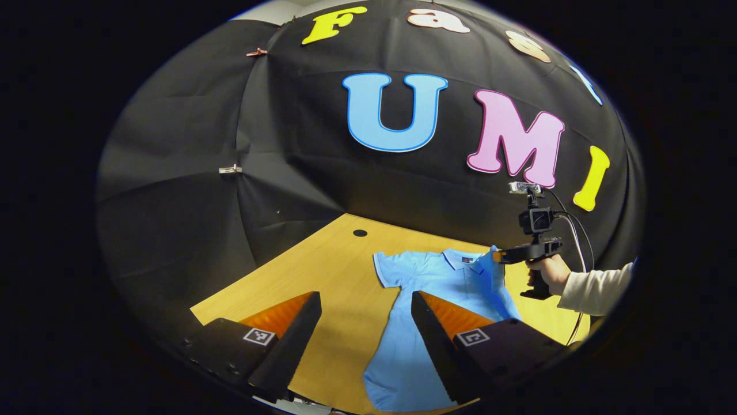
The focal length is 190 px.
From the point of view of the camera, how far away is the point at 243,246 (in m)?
0.664

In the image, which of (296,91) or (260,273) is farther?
(296,91)

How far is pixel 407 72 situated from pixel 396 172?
386 millimetres

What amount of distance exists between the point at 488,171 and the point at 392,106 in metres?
0.368

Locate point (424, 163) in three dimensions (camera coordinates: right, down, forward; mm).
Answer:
(160, -169, 547)

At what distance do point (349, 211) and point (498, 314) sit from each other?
0.699m

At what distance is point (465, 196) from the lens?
0.561m

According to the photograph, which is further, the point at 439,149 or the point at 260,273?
the point at 439,149

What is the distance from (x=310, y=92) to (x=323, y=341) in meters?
0.803

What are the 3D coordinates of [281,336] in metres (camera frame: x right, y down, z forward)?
(-0.052, 0.081, 0.073)

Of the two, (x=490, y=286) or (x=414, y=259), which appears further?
(x=414, y=259)

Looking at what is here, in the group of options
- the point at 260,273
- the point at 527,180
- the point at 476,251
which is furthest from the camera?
the point at 476,251

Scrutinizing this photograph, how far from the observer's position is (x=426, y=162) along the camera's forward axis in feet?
1.778

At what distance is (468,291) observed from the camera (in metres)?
0.391

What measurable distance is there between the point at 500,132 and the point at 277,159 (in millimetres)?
806

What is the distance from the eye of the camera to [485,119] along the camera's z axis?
40.5 cm

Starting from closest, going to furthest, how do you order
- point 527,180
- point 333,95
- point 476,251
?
point 527,180 → point 333,95 → point 476,251

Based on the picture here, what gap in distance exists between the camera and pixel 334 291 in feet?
1.238

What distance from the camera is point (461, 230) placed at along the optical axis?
655 millimetres

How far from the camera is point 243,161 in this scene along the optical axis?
0.595 meters

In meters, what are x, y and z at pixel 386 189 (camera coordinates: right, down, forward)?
(0.048, -0.087, 0.658)

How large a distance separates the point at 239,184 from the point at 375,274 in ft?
2.114

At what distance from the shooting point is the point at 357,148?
23.15 inches
